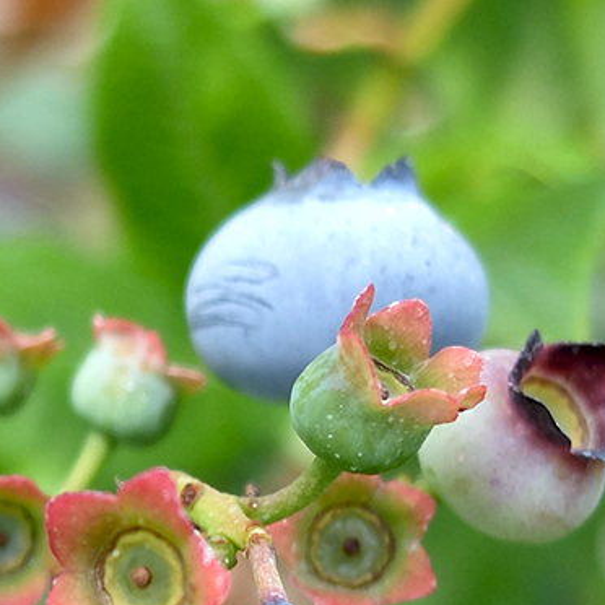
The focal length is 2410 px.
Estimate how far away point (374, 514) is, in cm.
11.2
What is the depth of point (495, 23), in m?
0.215
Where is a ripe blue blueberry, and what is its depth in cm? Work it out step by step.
Position in the image: (324, 270)
Opposite edges: (187, 313), (461, 235)
Span in pixels = √((461 − 187)² + (313 − 235)²) = 285 px
Actual span ≈ 1.3 cm
Depth = focal length × actual span / span in pixels = 2410 × 1.3 / 285 = 11.0 cm
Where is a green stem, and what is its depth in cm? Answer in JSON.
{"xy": [443, 4], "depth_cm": 19.3}
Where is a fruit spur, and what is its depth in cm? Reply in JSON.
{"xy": [156, 534], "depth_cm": 10.7}
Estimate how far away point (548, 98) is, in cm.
21.2
